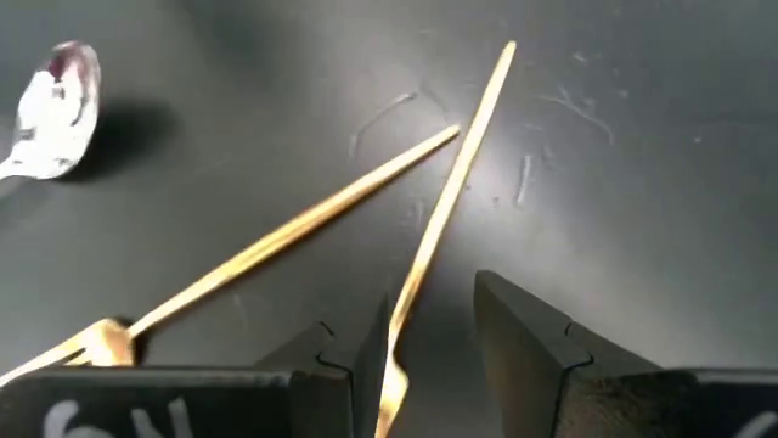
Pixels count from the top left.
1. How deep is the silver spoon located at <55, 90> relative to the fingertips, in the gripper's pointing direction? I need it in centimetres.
8.4
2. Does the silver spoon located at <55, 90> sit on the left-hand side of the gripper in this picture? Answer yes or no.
yes
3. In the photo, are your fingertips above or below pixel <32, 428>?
above
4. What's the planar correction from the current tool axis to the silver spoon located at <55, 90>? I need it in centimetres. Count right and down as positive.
(-15.9, -4.9)
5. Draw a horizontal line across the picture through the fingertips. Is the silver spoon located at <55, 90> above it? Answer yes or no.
yes
